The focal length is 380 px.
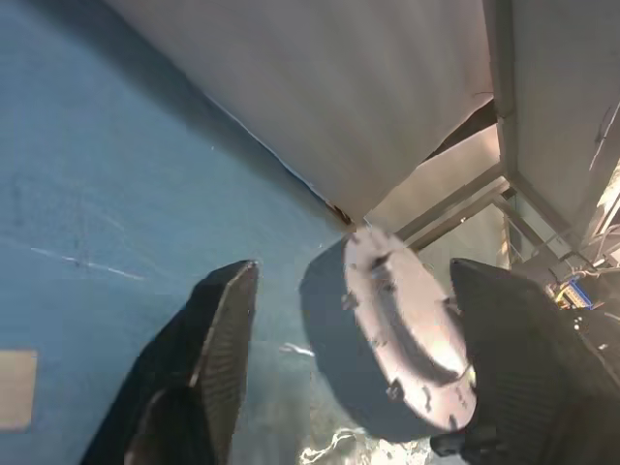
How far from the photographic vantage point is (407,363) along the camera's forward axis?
13.9cm

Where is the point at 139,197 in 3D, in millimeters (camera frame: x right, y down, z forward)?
(-123, -28, 273)

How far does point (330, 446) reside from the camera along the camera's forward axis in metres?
0.27

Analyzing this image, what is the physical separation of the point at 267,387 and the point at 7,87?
249 millimetres

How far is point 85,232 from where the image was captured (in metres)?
0.21

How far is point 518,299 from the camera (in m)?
0.08

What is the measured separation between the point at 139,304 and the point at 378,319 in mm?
138

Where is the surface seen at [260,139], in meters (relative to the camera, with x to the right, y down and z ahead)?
(-0.090, -0.173, 0.678)

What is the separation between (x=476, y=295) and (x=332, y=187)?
78.1 centimetres

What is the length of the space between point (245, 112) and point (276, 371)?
1.509 ft

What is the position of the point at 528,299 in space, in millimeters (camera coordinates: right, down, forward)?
(44, 13, 77)

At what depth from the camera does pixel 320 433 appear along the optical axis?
0.27m

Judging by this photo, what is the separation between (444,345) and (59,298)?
16.8 cm

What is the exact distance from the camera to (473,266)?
10.1cm

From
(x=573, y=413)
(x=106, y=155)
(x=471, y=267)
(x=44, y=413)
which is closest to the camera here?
(x=573, y=413)

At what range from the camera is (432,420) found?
128 mm

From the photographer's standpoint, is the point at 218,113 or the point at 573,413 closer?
the point at 573,413

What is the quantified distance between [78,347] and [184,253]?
0.12 meters

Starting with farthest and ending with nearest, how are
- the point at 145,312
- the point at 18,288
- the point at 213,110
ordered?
the point at 213,110 → the point at 145,312 → the point at 18,288

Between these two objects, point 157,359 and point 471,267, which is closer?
point 157,359

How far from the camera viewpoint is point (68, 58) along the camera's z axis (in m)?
0.30

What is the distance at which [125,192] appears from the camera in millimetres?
263

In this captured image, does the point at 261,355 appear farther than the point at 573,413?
Yes
